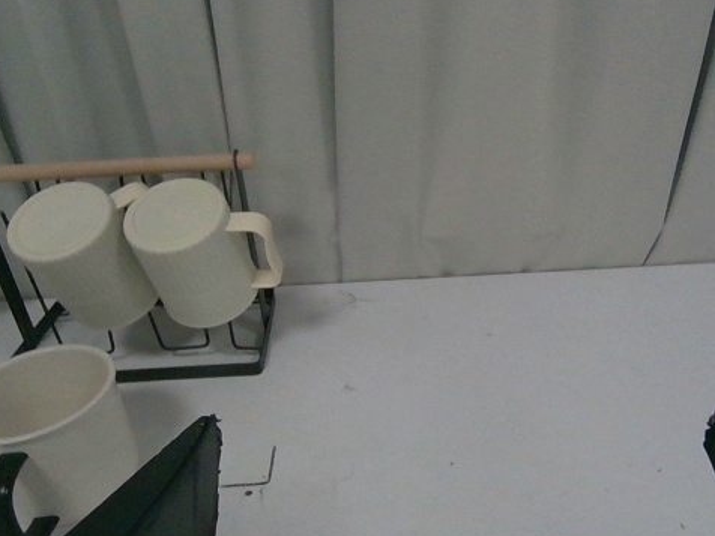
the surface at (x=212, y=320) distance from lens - 19.1 inches.
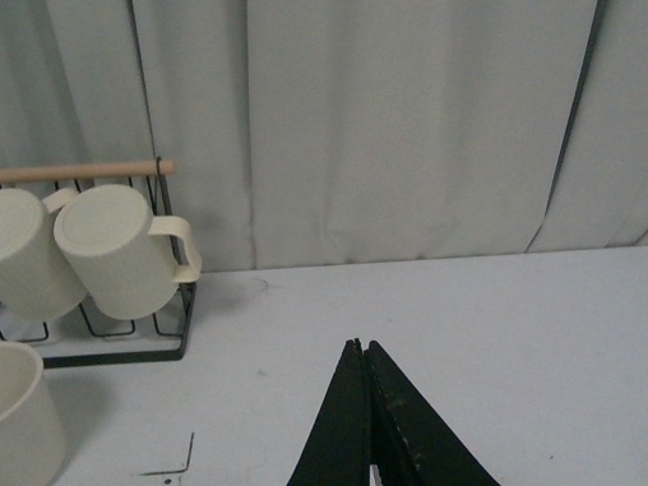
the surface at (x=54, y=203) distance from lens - 15.9 inches.
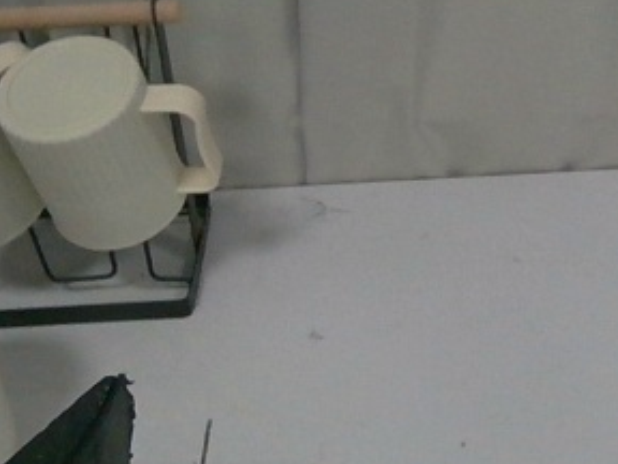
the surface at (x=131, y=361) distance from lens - 19.7 inches.
